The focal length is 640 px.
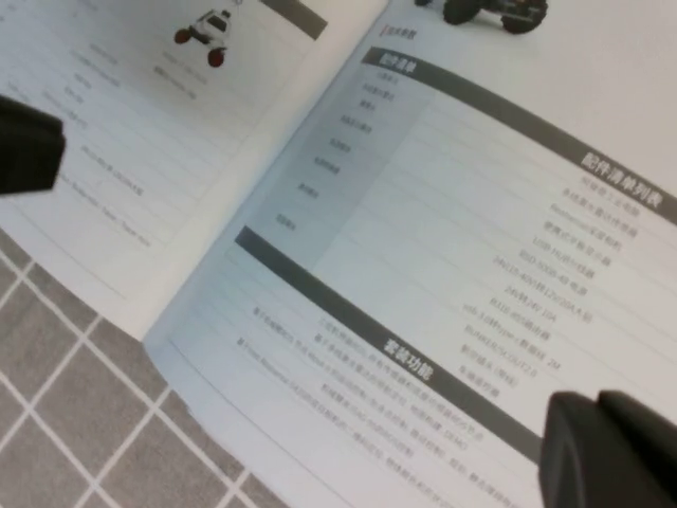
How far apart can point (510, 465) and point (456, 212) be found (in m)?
0.079

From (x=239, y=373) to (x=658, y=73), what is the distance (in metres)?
0.166

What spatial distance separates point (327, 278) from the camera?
0.216 meters

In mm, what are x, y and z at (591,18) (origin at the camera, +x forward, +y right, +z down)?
(210, 83, -81)

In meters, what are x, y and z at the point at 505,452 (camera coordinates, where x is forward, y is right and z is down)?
(0.190, 0.050, 0.054)

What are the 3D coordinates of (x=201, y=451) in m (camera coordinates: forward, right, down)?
(0.250, -0.052, 0.071)

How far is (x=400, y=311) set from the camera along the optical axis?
0.206 metres

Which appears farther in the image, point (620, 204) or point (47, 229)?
point (47, 229)

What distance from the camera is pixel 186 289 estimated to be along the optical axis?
0.797 feet

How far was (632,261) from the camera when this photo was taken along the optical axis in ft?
0.629

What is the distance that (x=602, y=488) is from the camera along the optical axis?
84 mm

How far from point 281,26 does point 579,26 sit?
0.109 m

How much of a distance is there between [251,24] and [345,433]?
0.161m

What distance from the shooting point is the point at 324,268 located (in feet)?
0.714

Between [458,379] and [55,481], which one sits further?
[55,481]

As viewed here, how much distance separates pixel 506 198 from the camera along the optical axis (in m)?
0.204

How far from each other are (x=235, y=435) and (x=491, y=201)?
115 millimetres

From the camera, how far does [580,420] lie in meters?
0.102

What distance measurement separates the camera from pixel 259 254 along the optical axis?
229 mm

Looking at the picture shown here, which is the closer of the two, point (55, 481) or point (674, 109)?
point (674, 109)

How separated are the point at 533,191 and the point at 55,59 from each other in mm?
215
